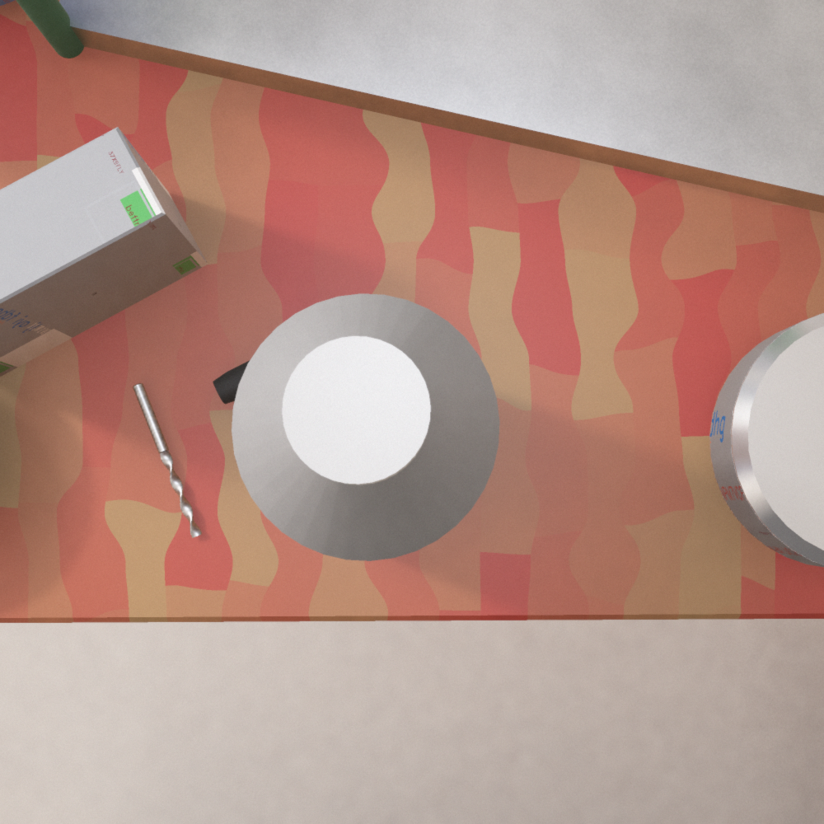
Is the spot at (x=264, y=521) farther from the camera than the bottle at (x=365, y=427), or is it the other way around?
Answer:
The spot at (x=264, y=521).
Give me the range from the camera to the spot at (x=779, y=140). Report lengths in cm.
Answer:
38.6cm.
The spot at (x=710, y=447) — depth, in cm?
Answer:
39.0cm.
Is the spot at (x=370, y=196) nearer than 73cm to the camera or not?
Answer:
Yes.
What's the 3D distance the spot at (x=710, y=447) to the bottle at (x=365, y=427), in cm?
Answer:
19.6cm.
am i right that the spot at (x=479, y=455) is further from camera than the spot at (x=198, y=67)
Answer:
No.
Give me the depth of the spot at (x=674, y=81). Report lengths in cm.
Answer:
38.8cm.
